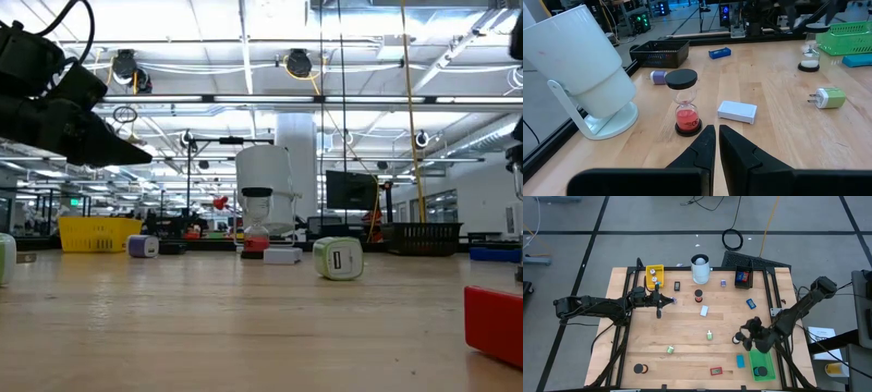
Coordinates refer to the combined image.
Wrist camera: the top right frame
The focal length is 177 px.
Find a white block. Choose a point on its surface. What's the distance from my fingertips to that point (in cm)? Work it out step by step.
Where the fingertips would meet: pixel (715, 130), depth ≈ 11.0 cm
White block: pixel (737, 111), depth ≈ 29.4 cm
Ahead = object depth - fingertip depth = 29.4 - 11.0 = 18.4 cm
Right of the fingertips ≈ 5.4 cm
Down from the fingertips ≈ 0.0 cm
Straight-line distance = sqrt(ahead^2 + right^2 + down^2) = sqrt(18.4^2 + 5.4^2 + 0.0^2) = 19.2 cm
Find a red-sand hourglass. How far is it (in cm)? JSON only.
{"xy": [686, 117], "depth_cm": 27.3}
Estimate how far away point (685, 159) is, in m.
0.06
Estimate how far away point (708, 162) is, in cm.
6.2
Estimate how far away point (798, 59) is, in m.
0.47
